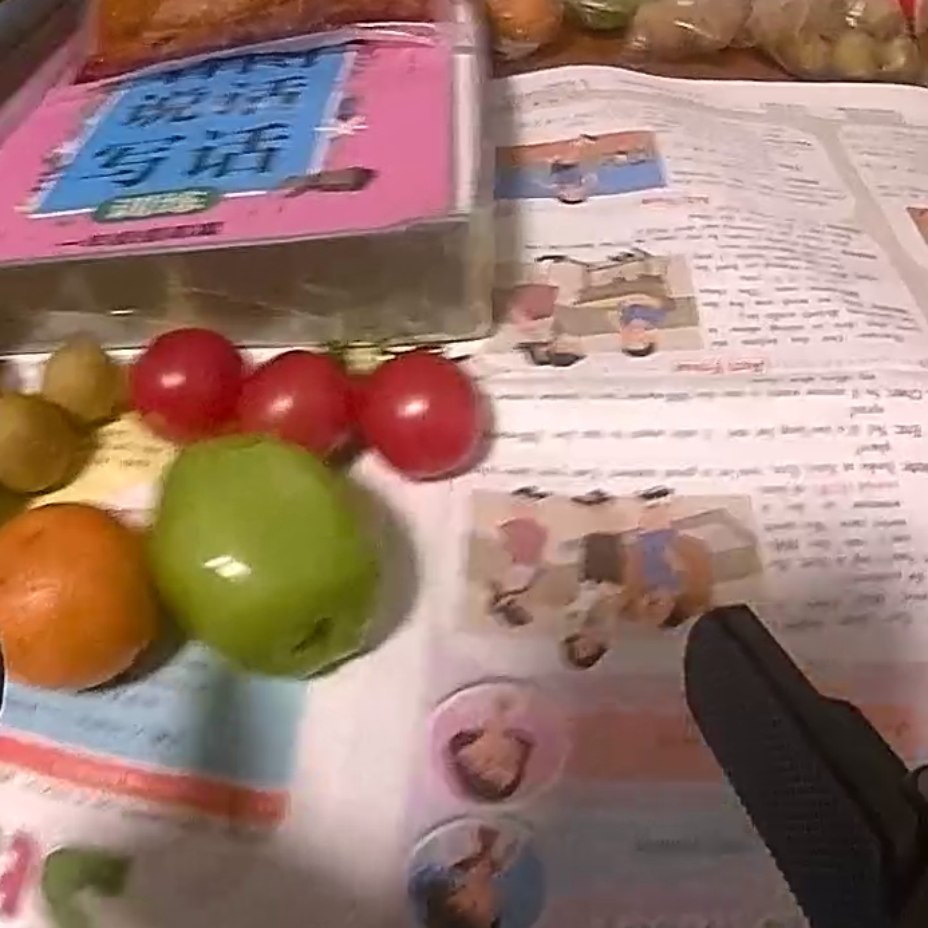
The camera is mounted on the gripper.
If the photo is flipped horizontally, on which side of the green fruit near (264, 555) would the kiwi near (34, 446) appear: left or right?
Right
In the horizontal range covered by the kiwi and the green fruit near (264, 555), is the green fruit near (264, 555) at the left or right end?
Right
